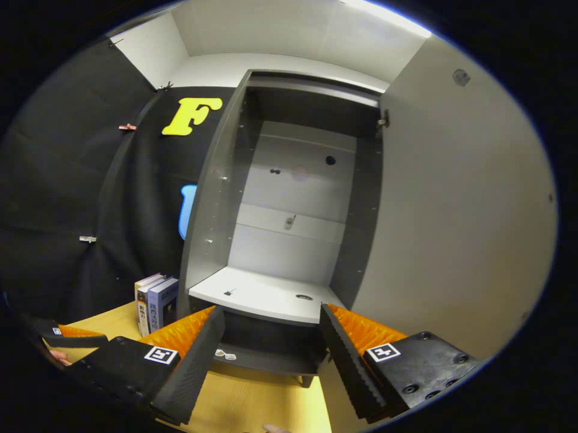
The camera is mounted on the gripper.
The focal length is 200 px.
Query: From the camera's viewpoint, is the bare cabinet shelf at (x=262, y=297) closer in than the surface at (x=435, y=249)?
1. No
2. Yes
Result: 1
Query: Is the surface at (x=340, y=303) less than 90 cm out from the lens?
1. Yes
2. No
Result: 1
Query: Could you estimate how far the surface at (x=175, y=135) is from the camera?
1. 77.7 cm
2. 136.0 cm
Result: 1
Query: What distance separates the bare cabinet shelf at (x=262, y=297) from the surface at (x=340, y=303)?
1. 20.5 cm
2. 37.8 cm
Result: 1
